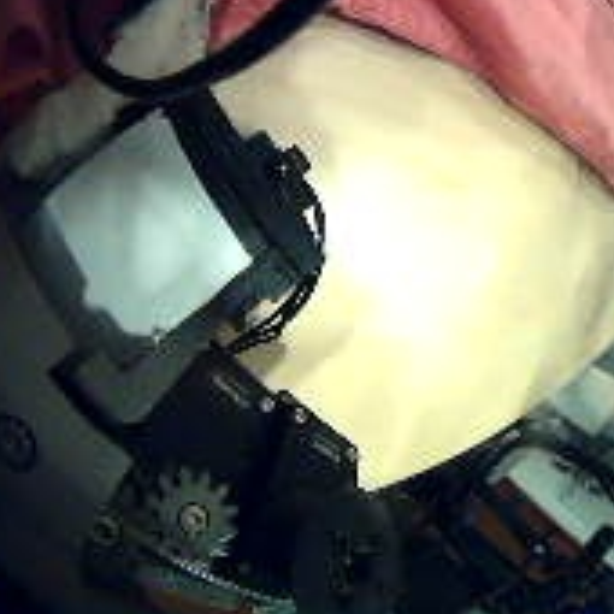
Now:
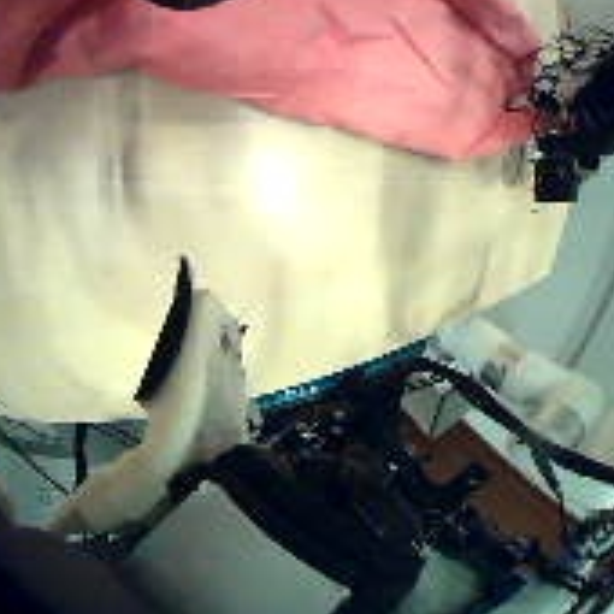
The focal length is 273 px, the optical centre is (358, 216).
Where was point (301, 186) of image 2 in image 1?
[532, 178]
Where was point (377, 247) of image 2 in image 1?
[567, 279]
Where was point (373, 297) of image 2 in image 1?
[544, 347]
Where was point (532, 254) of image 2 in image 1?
out of view
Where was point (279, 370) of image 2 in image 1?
[421, 455]
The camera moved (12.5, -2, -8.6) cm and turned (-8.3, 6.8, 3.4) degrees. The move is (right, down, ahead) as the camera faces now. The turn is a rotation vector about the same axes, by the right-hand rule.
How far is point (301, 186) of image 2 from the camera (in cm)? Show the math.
In image 1: (532, 178)
Lens distortion: too large to triangulate
Estimated depth ≈ 22.5 cm
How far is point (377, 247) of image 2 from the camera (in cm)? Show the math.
In image 1: (567, 279)
Lens distortion: too large to triangulate
Estimated depth ≈ 29.0 cm
